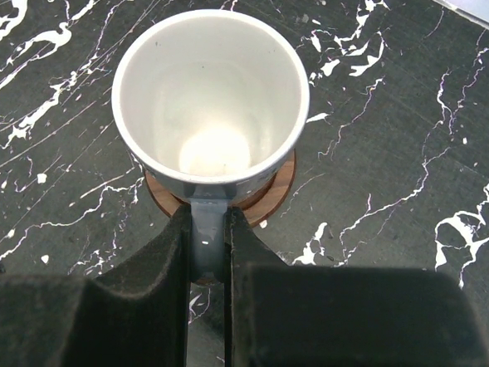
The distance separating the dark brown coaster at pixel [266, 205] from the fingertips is 60 mm.
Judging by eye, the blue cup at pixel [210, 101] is 161 mm from the camera.
